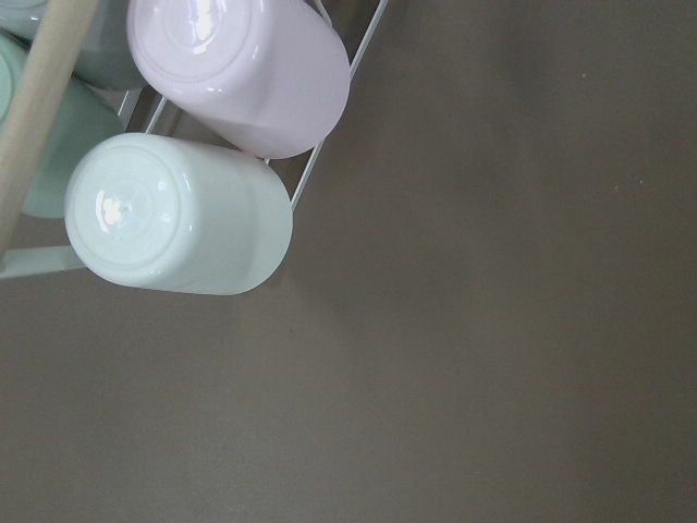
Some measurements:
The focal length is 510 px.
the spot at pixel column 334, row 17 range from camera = 326 millimetres
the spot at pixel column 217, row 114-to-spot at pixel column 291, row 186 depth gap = 146 millimetres
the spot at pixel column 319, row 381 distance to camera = 354 millimetres
